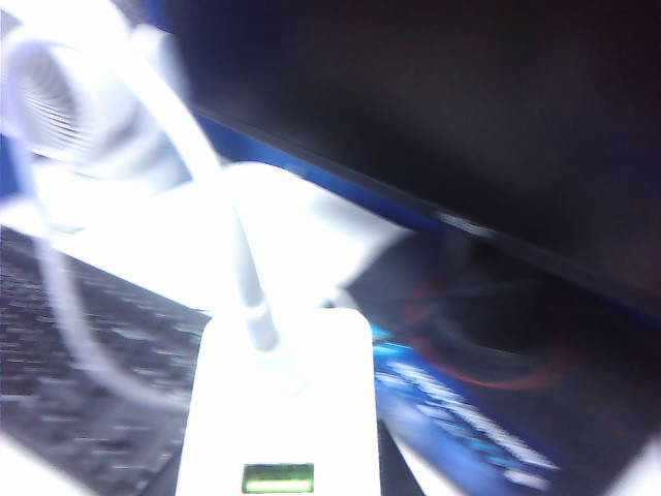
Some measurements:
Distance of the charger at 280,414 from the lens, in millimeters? 80 mm or so.
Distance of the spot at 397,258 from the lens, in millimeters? 461 mm or so.
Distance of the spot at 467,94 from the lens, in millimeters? 249 mm or so.
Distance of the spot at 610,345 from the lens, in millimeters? 360 mm or so.
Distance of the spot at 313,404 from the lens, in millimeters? 82 mm or so.
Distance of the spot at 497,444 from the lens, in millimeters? 306 mm or so.
